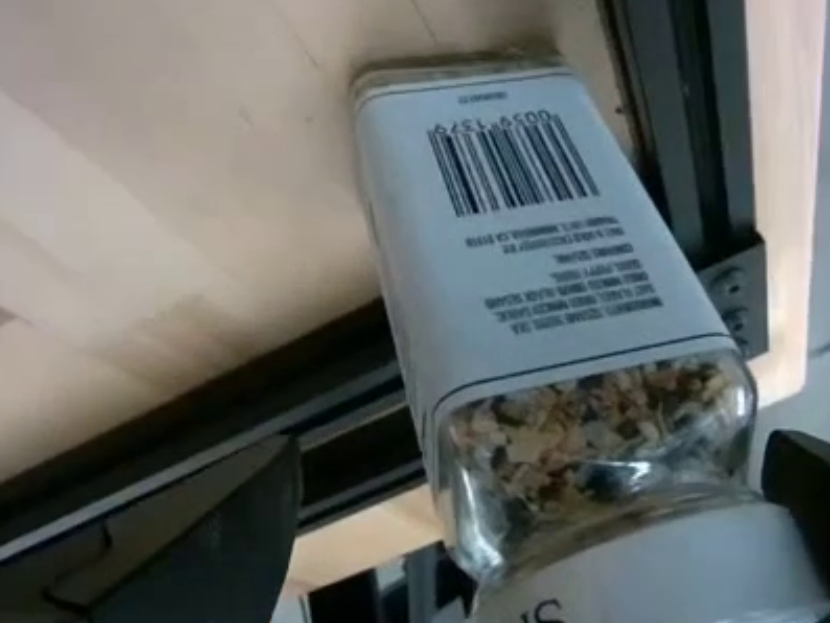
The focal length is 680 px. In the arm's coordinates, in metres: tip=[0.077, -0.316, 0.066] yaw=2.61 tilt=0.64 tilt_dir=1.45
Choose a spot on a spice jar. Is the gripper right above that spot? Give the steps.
Spice jar: at (552, 329)
Going straight down, the gripper lands at: (439, 183)
Offset right in the picture ≈ 0.001 m
Offset up in the picture ≈ 0.026 m, ignoring height (the point only appears below the landing spot because of the viewpoint)
Picture right, in the arm's axes = (cos(yaw), sin(yaw)) = (cos(2.61), sin(2.61)) = (-0.862, 0.507)
Picture up, in the arm's axes = (-sin(yaw), cos(yaw)) = (-0.507, -0.862)
Move = offset right × picture right + offset up × picture up = 0.001 × (-0.862, 0.507) + 0.026 × (-0.507, -0.862) = (-0.014, -0.022) m
Target = tip + move = (0.077, -0.316) + (-0.014, -0.022) = (0.063, -0.338) m
Length of the move = √((-0.014)² + (-0.022)²) = 0.026 m
Lined up (within 0.02 m)? 0.026 ≥ 0.02, so no
